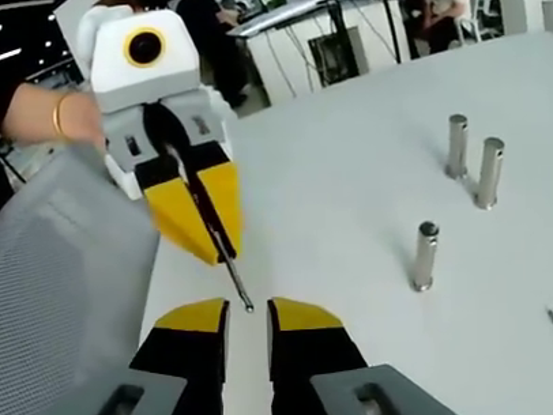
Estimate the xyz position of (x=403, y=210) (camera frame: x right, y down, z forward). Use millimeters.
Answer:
(124, 5, 262)

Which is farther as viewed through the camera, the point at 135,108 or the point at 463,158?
the point at 463,158

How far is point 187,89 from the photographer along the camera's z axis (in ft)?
0.60

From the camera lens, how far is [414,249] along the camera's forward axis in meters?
0.23

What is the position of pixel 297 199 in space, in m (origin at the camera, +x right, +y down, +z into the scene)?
(0.024, -0.009, 0.325)

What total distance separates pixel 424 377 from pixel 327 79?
8.170 feet

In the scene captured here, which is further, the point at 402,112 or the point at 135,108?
the point at 402,112

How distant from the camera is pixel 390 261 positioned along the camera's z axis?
0.743 ft

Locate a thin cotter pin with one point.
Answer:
[229,264]

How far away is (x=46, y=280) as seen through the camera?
0.22 meters

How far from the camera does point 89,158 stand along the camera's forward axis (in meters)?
0.31

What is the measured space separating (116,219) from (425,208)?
1.155 feet

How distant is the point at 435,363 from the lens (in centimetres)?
15.0

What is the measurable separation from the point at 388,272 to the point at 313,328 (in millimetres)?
151

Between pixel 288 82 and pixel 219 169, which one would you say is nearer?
pixel 219 169

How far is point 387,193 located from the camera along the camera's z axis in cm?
28.5

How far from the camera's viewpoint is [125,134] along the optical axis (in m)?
0.16

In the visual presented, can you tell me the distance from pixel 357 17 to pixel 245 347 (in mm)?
2140
